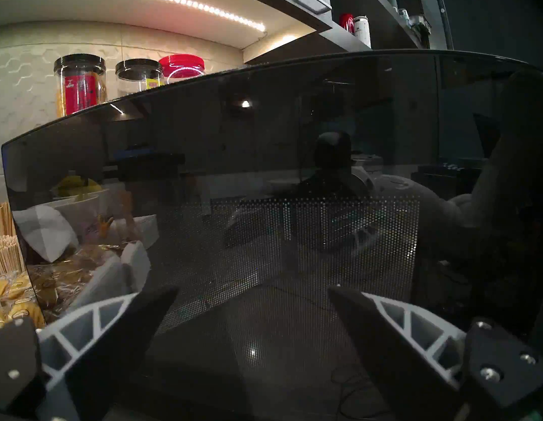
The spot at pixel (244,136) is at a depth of 5.3 inches.
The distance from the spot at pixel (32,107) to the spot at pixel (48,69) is 3.9 inches.
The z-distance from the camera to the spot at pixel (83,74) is 14.1 inches.
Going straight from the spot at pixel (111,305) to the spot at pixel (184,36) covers 33.5 inches.
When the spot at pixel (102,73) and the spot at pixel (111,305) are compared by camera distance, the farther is the spot at pixel (102,73).
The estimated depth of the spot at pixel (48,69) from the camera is 17.3 inches.
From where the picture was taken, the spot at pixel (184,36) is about 26.7 inches away.
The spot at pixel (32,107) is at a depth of 16.8 inches.
